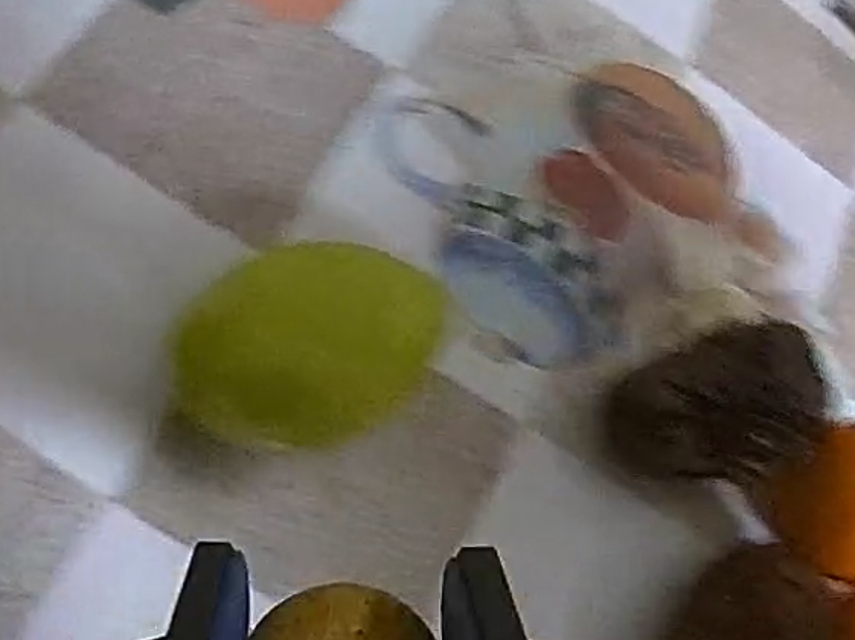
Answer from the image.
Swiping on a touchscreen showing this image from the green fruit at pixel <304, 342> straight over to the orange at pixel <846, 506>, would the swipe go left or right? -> right
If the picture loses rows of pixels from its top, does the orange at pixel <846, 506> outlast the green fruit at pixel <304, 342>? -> yes
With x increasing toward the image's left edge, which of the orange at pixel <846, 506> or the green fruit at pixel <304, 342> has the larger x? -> the green fruit
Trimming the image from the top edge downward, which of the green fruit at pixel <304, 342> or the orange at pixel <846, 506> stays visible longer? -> the orange
